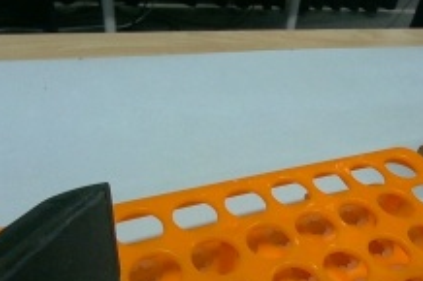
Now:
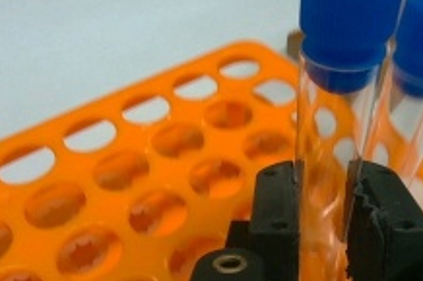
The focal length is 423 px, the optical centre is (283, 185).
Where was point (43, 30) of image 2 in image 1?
[219, 95]
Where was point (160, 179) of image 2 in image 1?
[345, 241]
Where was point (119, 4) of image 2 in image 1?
[278, 88]
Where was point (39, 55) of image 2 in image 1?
[215, 114]
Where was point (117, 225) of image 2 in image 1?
[315, 268]
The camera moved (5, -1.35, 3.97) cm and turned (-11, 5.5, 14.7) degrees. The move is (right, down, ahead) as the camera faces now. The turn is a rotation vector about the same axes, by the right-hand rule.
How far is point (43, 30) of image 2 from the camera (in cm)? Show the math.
Same point in image 1: (219, 95)
Lens distortion: small
Without the rotation = (219, 95) rotated by (11, -5.5, -14.7) degrees = (138, 30)
Shift in x = 138 - 43 = 95 px
Pixels from centre = 138 - 283 = -145 px
Depth = (focal length · move right - pixels from centre · move ahead) / shift = (423 · 5 - (-145) · 3.97) / 95 = (2115 - (-575.65)) / 95 = 2690.65 / 95 = 28.3 cm
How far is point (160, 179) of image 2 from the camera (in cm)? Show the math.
Same point in image 1: (345, 241)
Lens distortion: small
Without the rotation = (345, 241) rotated by (11, -5.5, -14.7) degrees = (306, 148)
Shift in x = 306 - 160 = 146 px
Pixels from centre = 306 - 283 = 23 px
Depth = (focal length · move right - pixels from centre · move ahead) / shift = (423 · 5 - 23 · 3.97) / 146 = (2115 - 91.31) / 146 = 2023.69 / 146 = 13.9 cm
